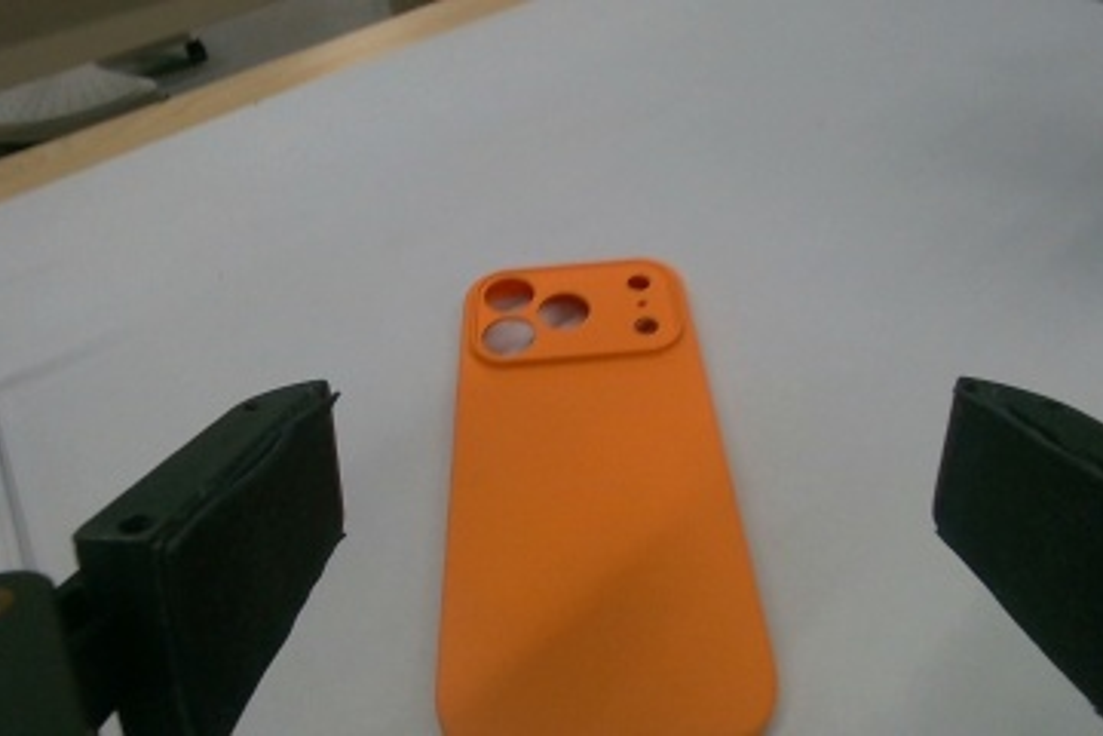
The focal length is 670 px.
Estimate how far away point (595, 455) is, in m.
0.187
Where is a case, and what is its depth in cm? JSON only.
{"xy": [605, 519], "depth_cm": 17.5}
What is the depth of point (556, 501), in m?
0.179
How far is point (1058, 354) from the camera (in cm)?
21.4
